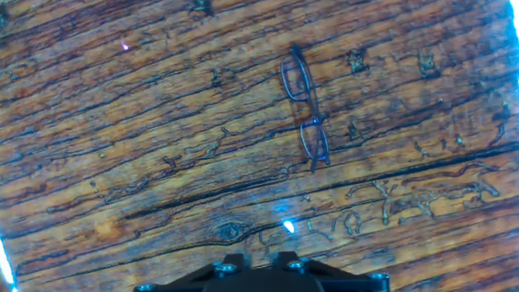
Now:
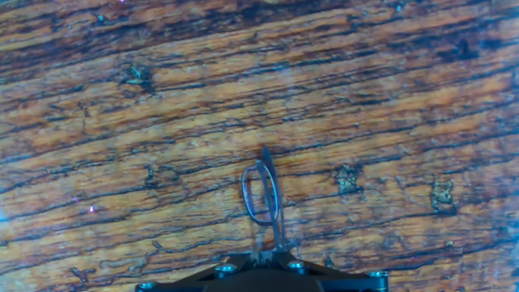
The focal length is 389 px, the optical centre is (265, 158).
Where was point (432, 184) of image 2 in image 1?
[417, 56]
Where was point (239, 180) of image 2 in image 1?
[279, 71]
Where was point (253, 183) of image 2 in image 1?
[289, 72]
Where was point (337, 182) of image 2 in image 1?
[349, 64]
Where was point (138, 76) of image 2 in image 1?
[201, 4]
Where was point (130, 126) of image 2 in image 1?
[198, 41]
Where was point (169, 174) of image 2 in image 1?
[228, 73]
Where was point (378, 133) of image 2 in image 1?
[372, 23]
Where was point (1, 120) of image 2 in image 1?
[108, 48]
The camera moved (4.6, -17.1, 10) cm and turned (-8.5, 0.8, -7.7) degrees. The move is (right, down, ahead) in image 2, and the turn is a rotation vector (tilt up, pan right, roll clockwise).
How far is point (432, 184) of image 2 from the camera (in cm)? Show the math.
In image 1: (417, 56)
Lens distortion: small
Without the rotation = (417, 56) rotated by (8.5, -0.8, 7.7) degrees = (435, 15)
Shift in y = 15 − 184 = -169 px
Pixels from centre = 15 − 158 = -143 px
Depth = (focal length × move down − pixels from centre × move ahead) / shift = (389 × (-17.1) − (-143) × 10) / (-169) = (-6651.9 − (-1430)) / (-169) = -5221.9 / (-169) = 30.9 cm
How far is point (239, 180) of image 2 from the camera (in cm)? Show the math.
In image 1: (279, 71)
Lens distortion: small
Without the rotation = (279, 71) rotated by (8.5, -0.8, 7.7) degrees = (290, 11)
Shift in y = 11 − 180 = -169 px
Pixels from centre = 11 − 158 = -147 px
Depth = (focal length × move down − pixels from centre × move ahead) / shift = (389 × (-17.1) − (-147) × 10) / (-169) = (-6651.9 − (-1470)) / (-169) = -5181.9 / (-169) = 30.7 cm
